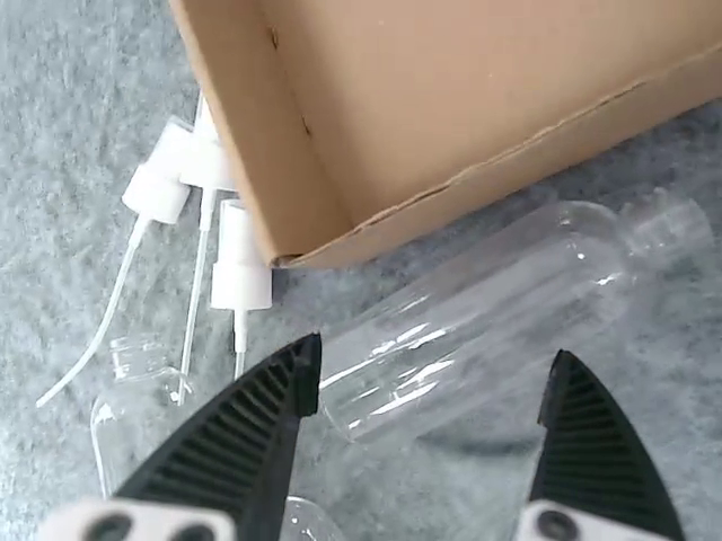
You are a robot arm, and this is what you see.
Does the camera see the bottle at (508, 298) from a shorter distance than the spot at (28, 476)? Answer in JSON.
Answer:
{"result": true}
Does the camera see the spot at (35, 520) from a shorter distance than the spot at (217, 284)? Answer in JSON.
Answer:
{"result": false}
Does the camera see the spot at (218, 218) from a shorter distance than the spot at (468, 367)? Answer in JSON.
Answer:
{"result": false}
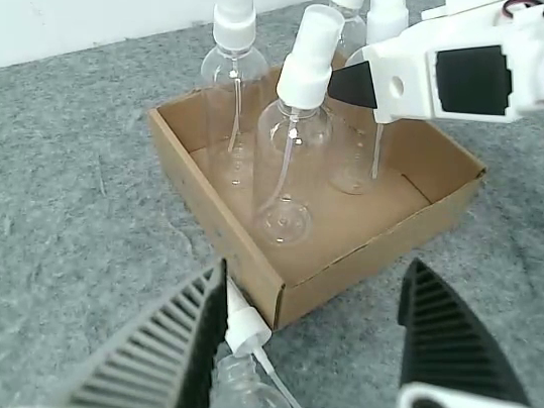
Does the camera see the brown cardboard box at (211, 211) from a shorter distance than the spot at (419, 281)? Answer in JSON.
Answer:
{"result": false}
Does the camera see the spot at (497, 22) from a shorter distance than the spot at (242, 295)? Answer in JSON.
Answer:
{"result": true}
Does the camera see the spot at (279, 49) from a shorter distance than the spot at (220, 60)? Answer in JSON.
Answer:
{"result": false}
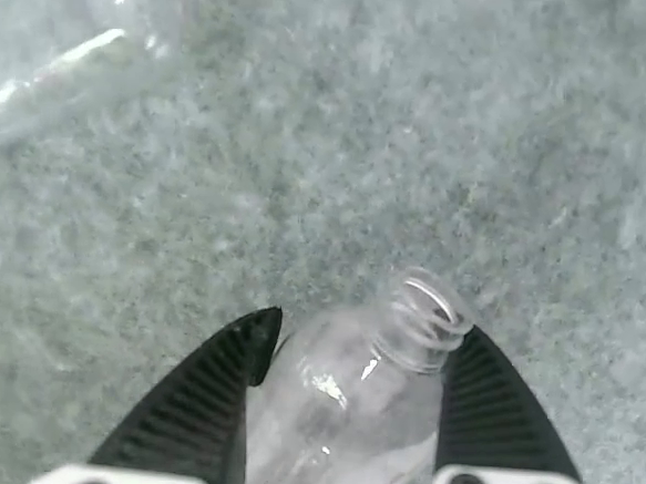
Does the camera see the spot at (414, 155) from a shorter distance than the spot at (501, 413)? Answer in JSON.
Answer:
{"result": false}
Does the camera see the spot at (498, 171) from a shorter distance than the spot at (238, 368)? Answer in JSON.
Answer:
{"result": false}
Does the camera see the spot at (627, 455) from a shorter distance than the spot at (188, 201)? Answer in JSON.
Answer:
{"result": false}
